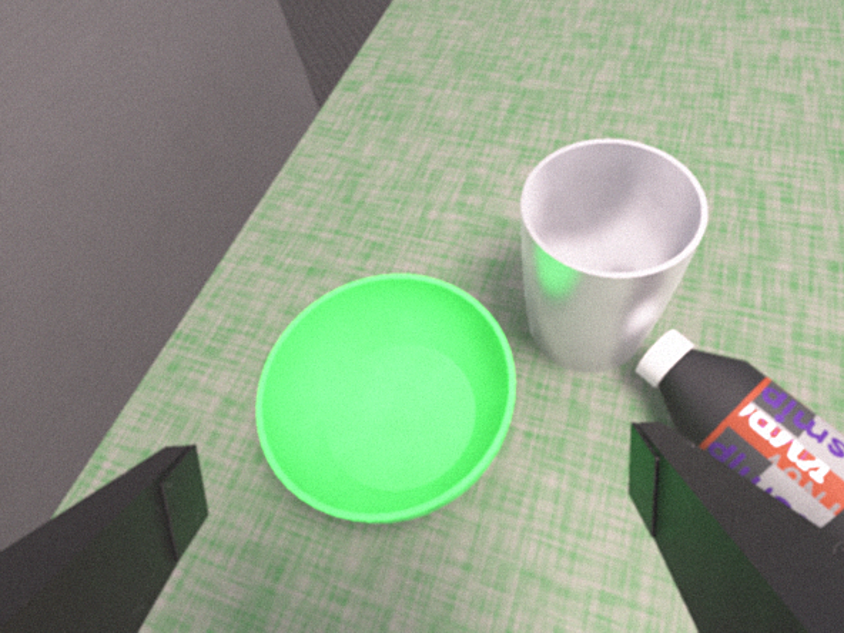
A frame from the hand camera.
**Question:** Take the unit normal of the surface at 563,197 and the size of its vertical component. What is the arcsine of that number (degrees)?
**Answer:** 2 degrees

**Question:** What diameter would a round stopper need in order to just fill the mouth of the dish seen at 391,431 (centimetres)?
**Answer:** 12.6 centimeters

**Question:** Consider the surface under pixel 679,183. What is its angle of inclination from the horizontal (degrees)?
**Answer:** 90 degrees

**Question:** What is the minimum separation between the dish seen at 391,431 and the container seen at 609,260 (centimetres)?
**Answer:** 2.1 centimeters

